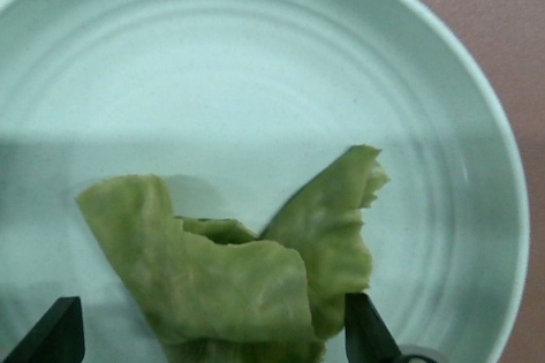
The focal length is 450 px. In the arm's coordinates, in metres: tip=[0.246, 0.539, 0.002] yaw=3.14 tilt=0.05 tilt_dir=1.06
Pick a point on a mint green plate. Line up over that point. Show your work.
Mint green plate: pixel (217, 59)
Going straight down, the gripper lands at: (215, 301)
Offset right in the image: about 0.003 m
Offset up in the image: about 0.087 m
Image right, in the arm's axes = (cos(yaw), sin(yaw)) = (cos(3.14), sin(3.14)) = (-1.000, 0.002)
Image up, in the arm's axes = (-sin(yaw), cos(yaw)) = (-0.002, -1.000)
Move = offset right * image right + offset up * image up = 0.003 * (-1.000, 0.002) + 0.087 * (-0.002, -1.000) = (-0.003, -0.087) m
Goal = tip + move = (0.246, 0.539) + (-0.003, -0.087) = (0.243, 0.452) m
Distance to move = sqrt((-0.003)^2 + (-0.087)^2) = 0.087 m
Lined up already (within 0.02 m)? 0.087 >= 0.02, so no
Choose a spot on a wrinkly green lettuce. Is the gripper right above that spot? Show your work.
Wrinkly green lettuce: pixel (243, 307)
Going straight down, the gripper lands at: (215, 301)
Offset right in the image: about 0.011 m
Offset up in the image: about 0.017 m
Image right, in the arm's axes = (cos(yaw), sin(yaw)) = (cos(3.14), sin(3.14)) = (-1.000, 0.002)
Image up, in the arm's axes = (-sin(yaw), cos(yaw)) = (-0.002, -1.000)
Move = offset right * image right + offset up * image up = 0.011 * (-1.000, 0.002) + 0.017 * (-0.002, -1.000) = (-0.011, -0.017) m
Goal = tip + move = (0.246, 0.539) + (-0.011, -0.017) = (0.235, 0.522) m
Distance to move = sqrt((-0.011)^2 + (-0.017)^2) = 0.02025 m
Lined up (within 0.02 m)? 0.02025 >= 0.02, so no
